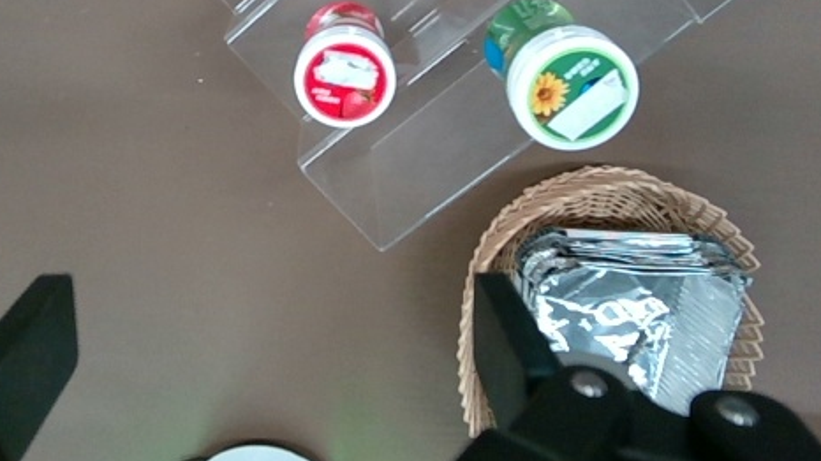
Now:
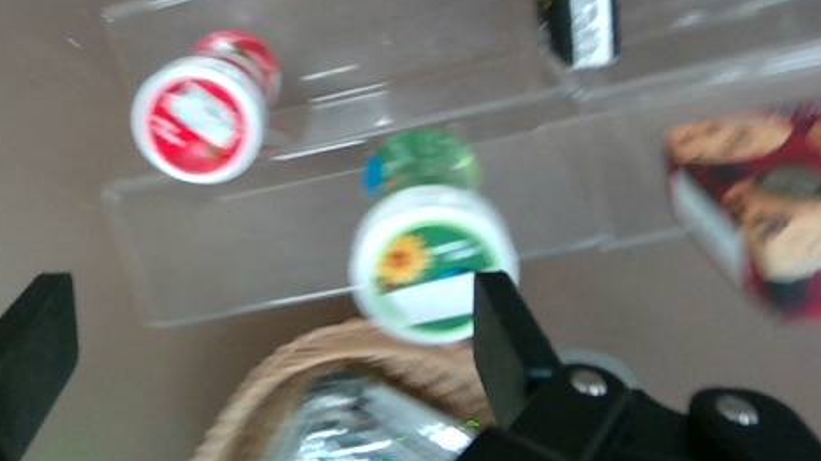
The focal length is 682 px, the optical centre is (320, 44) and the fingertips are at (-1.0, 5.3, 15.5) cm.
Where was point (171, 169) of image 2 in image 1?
[343, 123]
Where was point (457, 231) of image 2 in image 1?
[577, 54]
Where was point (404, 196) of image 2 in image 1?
[524, 50]
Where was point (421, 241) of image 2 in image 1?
[554, 74]
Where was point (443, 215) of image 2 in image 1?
[560, 48]
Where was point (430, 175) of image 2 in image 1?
[536, 28]
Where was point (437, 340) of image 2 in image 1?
[603, 139]
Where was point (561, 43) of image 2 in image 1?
out of view
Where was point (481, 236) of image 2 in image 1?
[598, 50]
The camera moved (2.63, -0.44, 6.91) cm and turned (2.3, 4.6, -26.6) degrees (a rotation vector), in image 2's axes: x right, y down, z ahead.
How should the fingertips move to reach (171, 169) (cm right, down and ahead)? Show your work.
Same point in image 1: (343, 123)
Lens distortion: small
Corrected for the turn = (343, 123) rotated by (-2.3, -4.6, 26.6) degrees = (246, 140)
Disparity in x = 246 - 171 = 75 px
Pixels from centre = 246 - 320 = -74 px
Depth = (focal length * move right - pixels from centre * move ahead) / disparity = (682 * 2.63 - (-74) * 6.91) / 75 = (1793.66 - (-511.34)) / 75 = 2305 / 75 = 30.7 cm
Right of the camera = (x - centre x) * depth / focal length = (171 - 320) * 30.7 / 682 = -6.7 cm
Down from the camera = (y - centre y) * depth / focal length = (169 - 44) * 30.7 / 682 = 5.6 cm
From the fingertips = (right, down, depth) - fingertips = (-6.7, 5.6, 30.7) - (-1.0, 5.3, 15.5) = (-5.7, 0.3, 15.2) cm
Would the fingertips close on that exact spot? no
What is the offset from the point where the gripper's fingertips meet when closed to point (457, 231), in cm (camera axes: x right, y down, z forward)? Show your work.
Same point in image 1: (577, 54)
Lens distortion: small
Corrected for the turn = (577, 54) rotated by (-2.3, -4.6, 26.6) degrees = (482, 179)
Disparity in y = 179 - 231 = -52 px
Pixels from centre = 179 - 44 = 135 px
Depth = (focal length * move down - pixels from centre * move ahead) / disparity = (682 * (-0.44) - 135 * 6.91) / (-52) = (-300.08 - 932.85) / (-52) = -1232.93 / (-52) = 23.7 cm
Right of the camera = (x - centre x) * depth / focal length = (457 - 320) * 23.7 / 682 = 4.8 cm
Down from the camera = (y - centre y) * depth / focal length = (231 - 44) * 23.7 / 682 = 6.5 cm
From the fingertips = (right, down, depth) - fingertips = (4.8, 6.5, 23.7) - (-1.0, 5.3, 15.5) = (5.8, 1.2, 8.2) cm
Would the fingertips close on that exact spot? no
